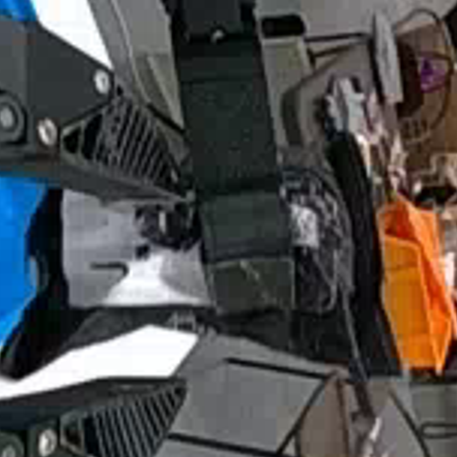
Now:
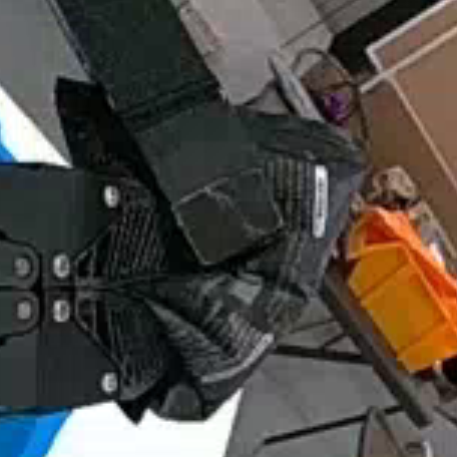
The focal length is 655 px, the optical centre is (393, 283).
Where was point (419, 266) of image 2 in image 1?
[425, 274]
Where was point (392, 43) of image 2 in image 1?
out of view
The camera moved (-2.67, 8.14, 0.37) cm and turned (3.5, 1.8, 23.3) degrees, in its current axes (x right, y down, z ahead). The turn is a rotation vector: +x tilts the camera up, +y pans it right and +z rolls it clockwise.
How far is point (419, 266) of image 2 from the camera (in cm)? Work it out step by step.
Match in image 1: (425, 274)
Lens distortion: small
Without the rotation = (425, 274) rotated by (-3.5, -1.8, -23.3) degrees = (407, 305)
Shift in y = 305 − 266 = 39 px
Pixels from centre = 305 − 283 = 22 px
Depth = (focal length × move down − pixels from centre × move ahead) / shift = (655 × 8.14 − 22 × 0.37) / 39 = (5331.7 − 8.14) / 39 = 5323.56 / 39 = 136.5 cm
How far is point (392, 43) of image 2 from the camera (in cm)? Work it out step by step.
Match in image 1: out of view, so can't triangulate
Depth by eye ≈ 329.6 cm
